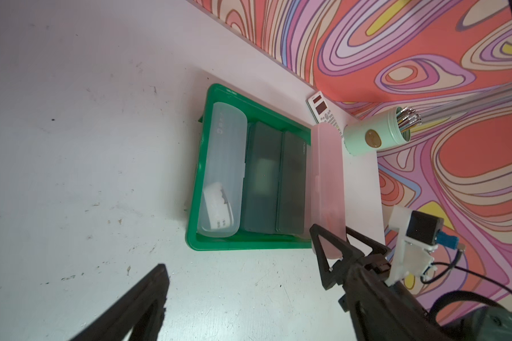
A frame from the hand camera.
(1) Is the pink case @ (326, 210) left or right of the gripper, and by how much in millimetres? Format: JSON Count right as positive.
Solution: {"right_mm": 119}
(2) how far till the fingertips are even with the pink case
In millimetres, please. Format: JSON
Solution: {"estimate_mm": 194}
